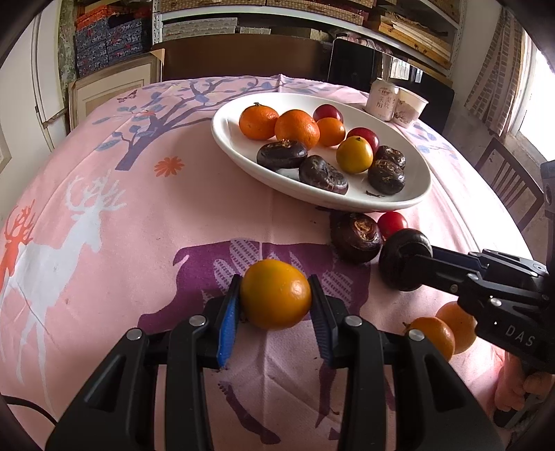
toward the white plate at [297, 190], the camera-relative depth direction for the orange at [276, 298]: farther
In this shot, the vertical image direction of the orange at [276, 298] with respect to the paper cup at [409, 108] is down.
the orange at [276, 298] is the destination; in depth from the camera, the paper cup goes closer
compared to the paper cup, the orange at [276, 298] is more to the left in this shot.
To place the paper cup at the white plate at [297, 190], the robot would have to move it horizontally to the left in the image.
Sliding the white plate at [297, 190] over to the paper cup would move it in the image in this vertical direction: up.
